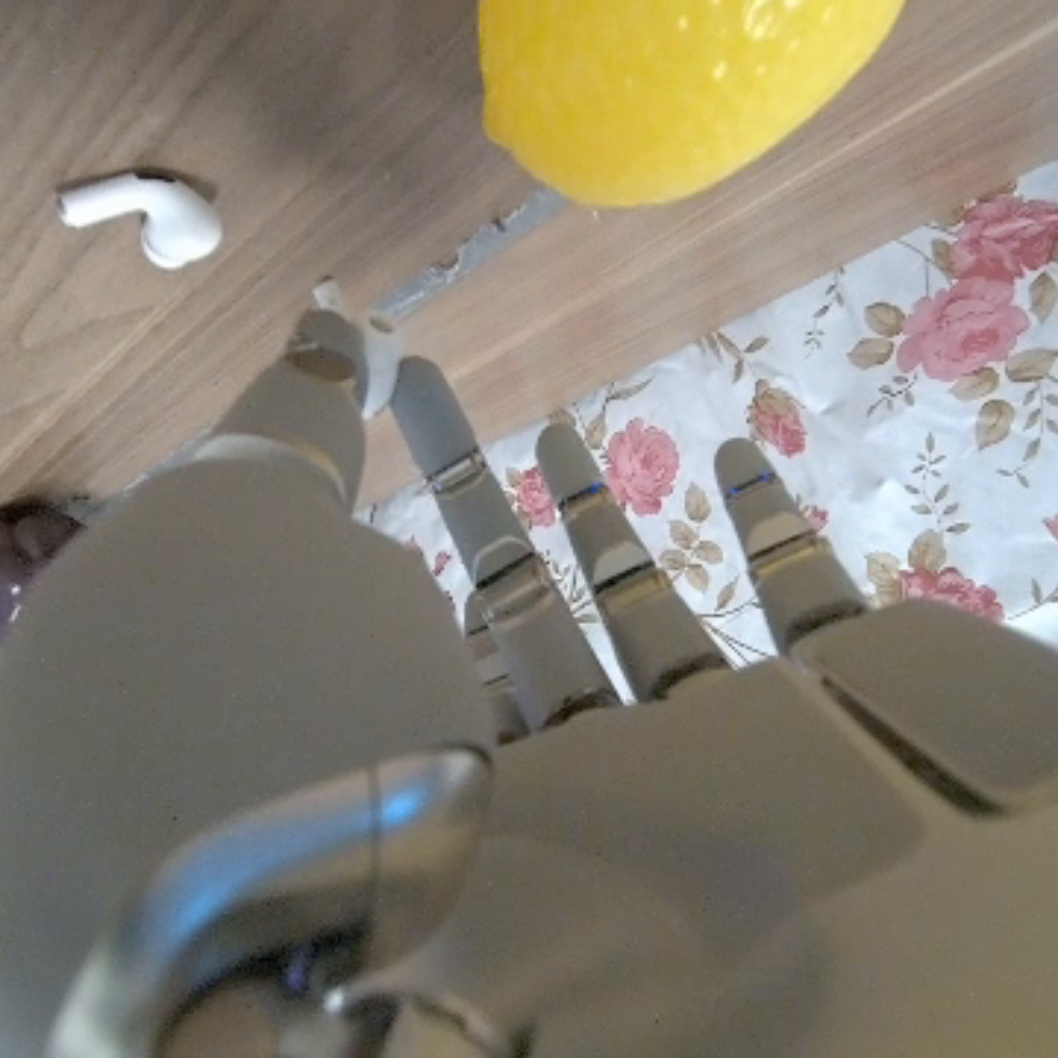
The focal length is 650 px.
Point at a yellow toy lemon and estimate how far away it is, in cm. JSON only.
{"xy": [648, 89], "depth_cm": 9.8}
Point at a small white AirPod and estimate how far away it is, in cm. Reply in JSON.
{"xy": [133, 192], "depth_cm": 14.3}
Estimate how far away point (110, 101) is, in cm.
12.6
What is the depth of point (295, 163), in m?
0.160
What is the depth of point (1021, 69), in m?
0.245
